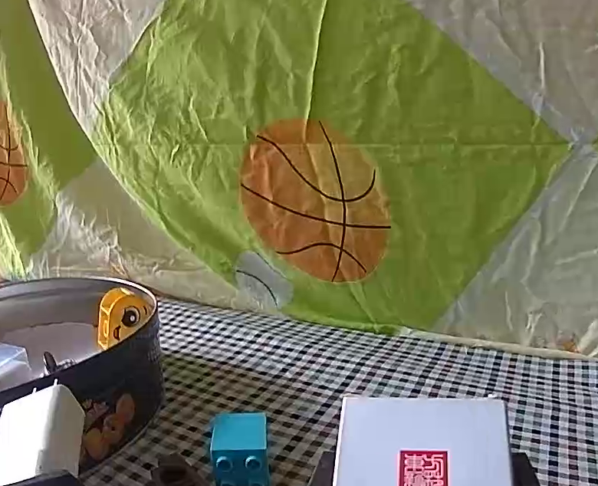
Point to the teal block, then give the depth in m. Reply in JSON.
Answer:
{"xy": [238, 452], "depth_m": 0.231}

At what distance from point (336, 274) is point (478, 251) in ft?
0.460

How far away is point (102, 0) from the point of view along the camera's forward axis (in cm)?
50.6

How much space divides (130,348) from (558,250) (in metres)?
0.358

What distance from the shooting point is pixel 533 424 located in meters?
0.291

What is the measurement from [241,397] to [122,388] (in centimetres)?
10.2

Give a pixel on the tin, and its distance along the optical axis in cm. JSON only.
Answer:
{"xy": [124, 398], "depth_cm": 27.7}

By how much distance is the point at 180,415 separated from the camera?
320 millimetres

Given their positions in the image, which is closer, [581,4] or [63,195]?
[581,4]

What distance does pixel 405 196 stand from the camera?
1.380 ft

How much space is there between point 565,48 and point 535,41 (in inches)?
1.06

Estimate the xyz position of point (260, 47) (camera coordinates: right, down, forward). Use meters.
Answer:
(-0.047, -0.194, 0.441)

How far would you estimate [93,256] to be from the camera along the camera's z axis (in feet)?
1.958

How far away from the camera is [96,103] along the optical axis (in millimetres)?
533

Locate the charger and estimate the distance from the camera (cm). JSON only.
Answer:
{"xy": [31, 438], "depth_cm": 13.8}

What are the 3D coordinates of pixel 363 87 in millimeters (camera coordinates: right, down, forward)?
(52, -143, 413)

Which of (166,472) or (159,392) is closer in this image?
(166,472)

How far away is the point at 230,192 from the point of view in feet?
1.587

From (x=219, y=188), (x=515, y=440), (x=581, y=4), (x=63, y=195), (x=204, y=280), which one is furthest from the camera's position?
(x=63, y=195)

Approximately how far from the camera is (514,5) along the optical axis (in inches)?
13.83
